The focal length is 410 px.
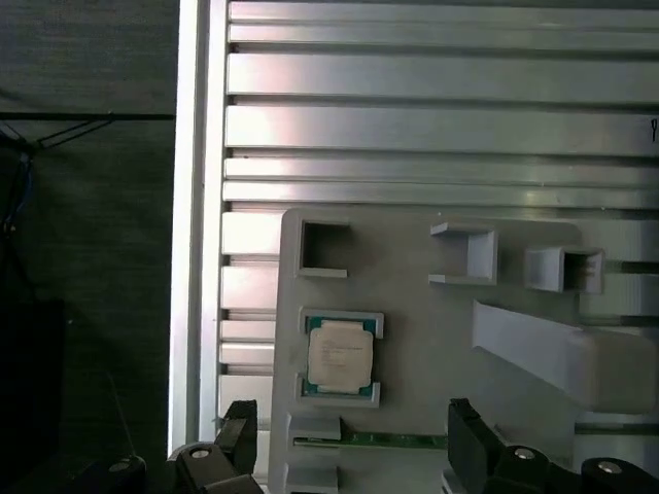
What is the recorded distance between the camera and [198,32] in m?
0.305

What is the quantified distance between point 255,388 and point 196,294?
0.082 metres

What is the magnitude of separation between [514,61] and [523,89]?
0.88 inches

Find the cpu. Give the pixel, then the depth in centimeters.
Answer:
[340,355], 27.7 centimeters

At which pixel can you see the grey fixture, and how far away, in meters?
(412,310), 0.293 meters

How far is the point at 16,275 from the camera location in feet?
3.686

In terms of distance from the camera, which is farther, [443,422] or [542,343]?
[443,422]

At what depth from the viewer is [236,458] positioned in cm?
11.3

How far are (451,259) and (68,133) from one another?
1.147 meters

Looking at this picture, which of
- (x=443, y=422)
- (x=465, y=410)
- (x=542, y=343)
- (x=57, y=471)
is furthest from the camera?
(x=57, y=471)

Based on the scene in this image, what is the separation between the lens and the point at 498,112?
0.304 metres

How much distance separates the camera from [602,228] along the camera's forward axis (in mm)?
301

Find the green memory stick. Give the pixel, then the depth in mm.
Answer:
(396, 442), 276 mm

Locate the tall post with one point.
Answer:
(556, 351)

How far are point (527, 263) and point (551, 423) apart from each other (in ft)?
0.383

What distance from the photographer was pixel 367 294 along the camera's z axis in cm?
29.3

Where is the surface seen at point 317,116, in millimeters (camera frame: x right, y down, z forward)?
(-7, -100, 304)

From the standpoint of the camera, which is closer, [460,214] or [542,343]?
[542,343]

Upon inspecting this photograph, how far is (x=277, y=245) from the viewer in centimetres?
30.1

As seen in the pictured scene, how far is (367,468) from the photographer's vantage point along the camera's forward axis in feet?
0.952

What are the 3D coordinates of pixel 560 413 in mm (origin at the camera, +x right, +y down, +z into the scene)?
(168, 117, 292)
